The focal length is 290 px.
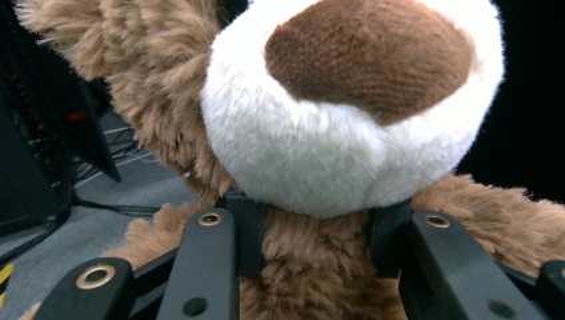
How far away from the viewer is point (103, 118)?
208.7cm

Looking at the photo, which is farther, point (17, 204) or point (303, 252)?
point (17, 204)

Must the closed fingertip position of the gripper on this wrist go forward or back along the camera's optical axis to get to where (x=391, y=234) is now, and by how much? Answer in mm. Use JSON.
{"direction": "back", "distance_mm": 35}

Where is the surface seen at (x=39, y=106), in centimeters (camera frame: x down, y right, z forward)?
(-30.0, -134.7, 158.8)

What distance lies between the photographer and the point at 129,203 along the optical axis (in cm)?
158.4

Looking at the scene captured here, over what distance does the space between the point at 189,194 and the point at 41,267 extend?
2.320 ft

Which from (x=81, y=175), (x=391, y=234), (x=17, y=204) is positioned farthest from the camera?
(x=81, y=175)

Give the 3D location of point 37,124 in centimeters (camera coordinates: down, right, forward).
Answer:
(-19.2, -132.5, 155.3)

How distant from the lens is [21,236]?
1.345 meters

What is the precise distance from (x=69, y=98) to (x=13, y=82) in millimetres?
355

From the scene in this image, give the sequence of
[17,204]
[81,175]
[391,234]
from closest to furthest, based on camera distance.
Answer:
[391,234] → [17,204] → [81,175]

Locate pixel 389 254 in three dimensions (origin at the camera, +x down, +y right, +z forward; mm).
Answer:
(26, 30, 79)

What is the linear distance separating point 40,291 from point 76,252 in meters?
0.188

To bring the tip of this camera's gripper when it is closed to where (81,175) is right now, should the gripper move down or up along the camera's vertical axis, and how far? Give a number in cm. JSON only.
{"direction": "down", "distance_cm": 8.6}

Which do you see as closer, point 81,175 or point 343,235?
point 343,235

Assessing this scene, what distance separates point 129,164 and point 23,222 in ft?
2.116

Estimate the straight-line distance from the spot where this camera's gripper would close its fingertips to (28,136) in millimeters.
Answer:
1929

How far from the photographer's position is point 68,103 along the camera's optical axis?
4.762 feet

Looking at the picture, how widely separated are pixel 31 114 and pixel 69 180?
0.402 metres

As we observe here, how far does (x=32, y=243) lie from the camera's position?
1.320m

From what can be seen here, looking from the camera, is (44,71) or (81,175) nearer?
(44,71)

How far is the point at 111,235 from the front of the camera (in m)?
1.385

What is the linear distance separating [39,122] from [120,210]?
2.190ft

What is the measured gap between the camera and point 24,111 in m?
1.513

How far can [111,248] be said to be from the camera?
1319mm

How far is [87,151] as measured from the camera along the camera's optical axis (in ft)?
5.294

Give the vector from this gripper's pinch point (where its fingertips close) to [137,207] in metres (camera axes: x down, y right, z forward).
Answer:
(0.247, -0.789, 1.440)
